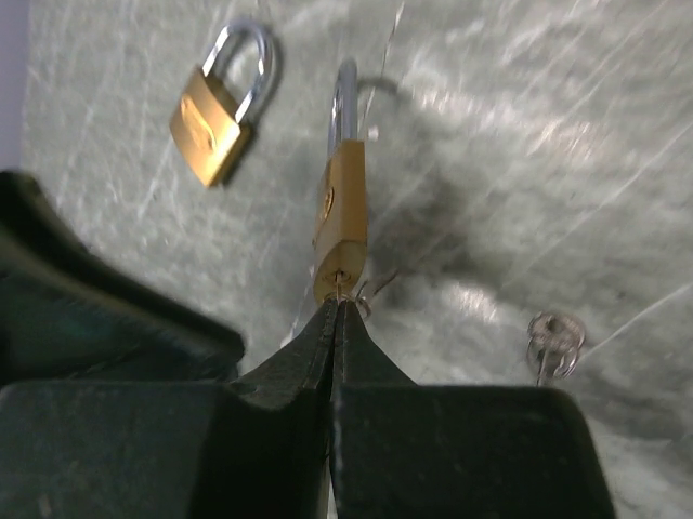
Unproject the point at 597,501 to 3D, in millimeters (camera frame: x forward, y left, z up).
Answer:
(29, -17, -17)

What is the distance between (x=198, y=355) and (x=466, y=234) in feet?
0.401

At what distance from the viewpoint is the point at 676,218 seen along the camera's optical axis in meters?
0.145

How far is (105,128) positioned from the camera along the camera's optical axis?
391mm

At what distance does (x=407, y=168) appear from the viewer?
0.676 ft

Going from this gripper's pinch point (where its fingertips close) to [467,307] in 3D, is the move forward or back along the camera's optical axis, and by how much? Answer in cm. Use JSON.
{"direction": "forward", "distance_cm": 4.4}

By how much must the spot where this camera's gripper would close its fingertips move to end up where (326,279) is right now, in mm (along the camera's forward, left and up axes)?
(9, 5, 10)

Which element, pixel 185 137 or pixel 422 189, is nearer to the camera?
pixel 422 189

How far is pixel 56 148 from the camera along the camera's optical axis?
46.4 centimetres

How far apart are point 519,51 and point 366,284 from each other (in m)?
0.128

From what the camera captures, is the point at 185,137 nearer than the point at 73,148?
Yes

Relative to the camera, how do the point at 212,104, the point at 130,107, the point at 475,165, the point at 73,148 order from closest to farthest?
the point at 475,165 → the point at 212,104 → the point at 130,107 → the point at 73,148

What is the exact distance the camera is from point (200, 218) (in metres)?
0.311

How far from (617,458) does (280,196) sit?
20.9 centimetres

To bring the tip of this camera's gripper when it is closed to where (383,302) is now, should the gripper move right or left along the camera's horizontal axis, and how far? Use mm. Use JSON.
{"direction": "right", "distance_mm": 20}

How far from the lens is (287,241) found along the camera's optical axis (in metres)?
0.259

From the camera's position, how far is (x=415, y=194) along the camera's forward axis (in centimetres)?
20.5

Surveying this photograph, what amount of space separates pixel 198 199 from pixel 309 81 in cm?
12.6

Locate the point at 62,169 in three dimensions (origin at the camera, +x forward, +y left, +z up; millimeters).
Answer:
(459, 318, 96)

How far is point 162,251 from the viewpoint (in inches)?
13.56

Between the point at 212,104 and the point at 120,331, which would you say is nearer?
the point at 120,331

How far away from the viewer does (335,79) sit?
0.750 ft

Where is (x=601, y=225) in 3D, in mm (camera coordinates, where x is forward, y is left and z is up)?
(159, -93, 12)

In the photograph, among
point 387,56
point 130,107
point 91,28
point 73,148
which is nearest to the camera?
point 387,56

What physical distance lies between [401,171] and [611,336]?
0.375 feet

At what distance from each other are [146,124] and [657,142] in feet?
1.144

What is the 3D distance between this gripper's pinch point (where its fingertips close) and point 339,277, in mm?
13
